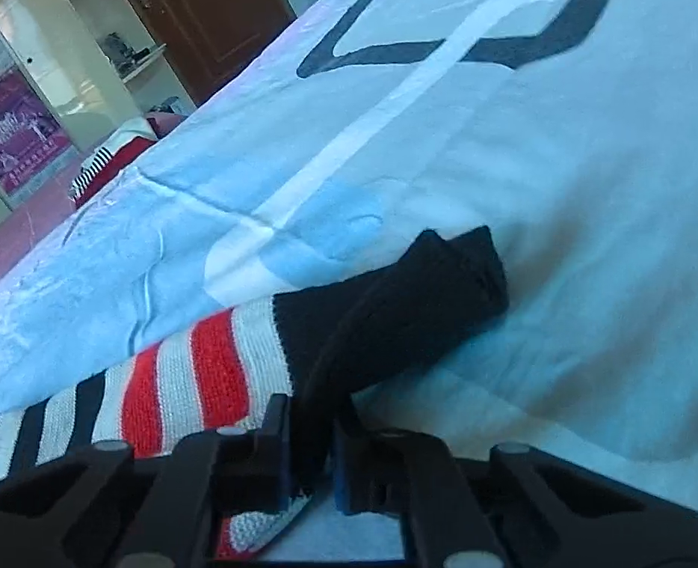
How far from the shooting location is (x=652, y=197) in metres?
0.136

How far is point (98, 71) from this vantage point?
2223 mm

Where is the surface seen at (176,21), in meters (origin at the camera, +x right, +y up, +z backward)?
(-0.940, 1.458, -2.757)

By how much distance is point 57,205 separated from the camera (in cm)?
140.6

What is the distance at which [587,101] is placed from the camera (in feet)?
0.580

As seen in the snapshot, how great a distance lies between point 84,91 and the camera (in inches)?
87.07

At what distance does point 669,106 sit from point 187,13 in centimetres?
316.7

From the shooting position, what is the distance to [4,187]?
212.1 centimetres

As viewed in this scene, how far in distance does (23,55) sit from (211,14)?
3.944 feet

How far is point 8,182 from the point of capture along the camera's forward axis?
212.3 centimetres

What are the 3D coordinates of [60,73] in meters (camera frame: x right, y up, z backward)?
(-1.270, 0.937, -2.123)

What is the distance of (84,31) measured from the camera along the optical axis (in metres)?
2.125

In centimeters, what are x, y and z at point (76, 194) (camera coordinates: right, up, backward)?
(-67.8, 22.4, -126.8)

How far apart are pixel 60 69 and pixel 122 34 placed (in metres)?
0.589

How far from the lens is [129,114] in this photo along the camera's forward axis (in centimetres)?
237.5
